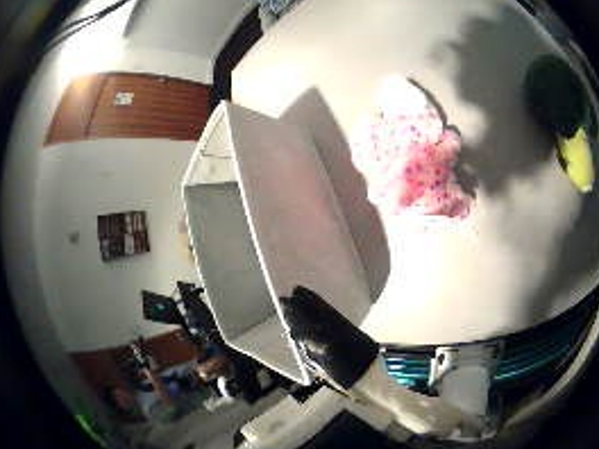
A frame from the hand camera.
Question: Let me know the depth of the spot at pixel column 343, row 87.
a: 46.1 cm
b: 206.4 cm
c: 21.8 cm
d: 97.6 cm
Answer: c

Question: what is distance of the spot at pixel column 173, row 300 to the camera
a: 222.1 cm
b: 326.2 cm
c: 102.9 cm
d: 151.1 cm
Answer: c

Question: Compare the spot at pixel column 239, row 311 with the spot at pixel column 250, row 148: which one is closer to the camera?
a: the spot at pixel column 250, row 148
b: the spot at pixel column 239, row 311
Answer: a

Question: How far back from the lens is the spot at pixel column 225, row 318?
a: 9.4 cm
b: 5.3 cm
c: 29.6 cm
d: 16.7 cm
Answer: c

